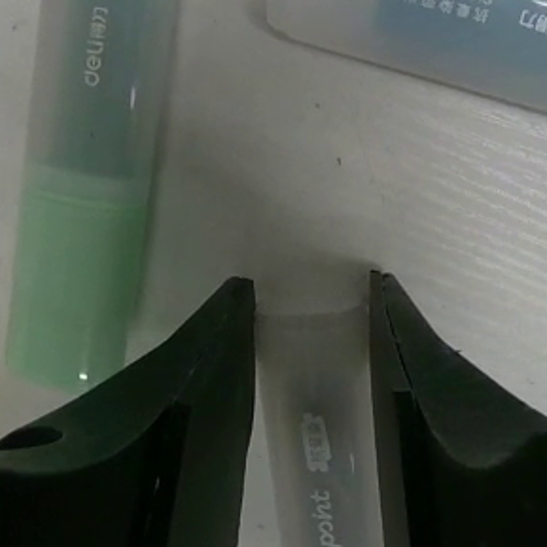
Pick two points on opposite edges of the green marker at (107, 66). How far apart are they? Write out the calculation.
Physical size ≈ 2.4 cm
Edges: (37, 59), (166, 73)
Size in the image = √((166 − 37)² + (73 − 59)²) = 130 px
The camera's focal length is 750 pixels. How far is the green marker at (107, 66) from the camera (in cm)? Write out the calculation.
Distance from the camera = focal length × physical size / size in the image = 750 × 2.4 / 130 = 13.8 cm
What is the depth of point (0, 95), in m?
0.150
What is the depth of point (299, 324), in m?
0.154
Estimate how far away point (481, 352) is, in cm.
15.4
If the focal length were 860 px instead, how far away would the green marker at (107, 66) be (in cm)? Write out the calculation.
Distance from the camera = focal length × physical size / size in the image = 860 × 2.4 / 130 = 15.9 cm
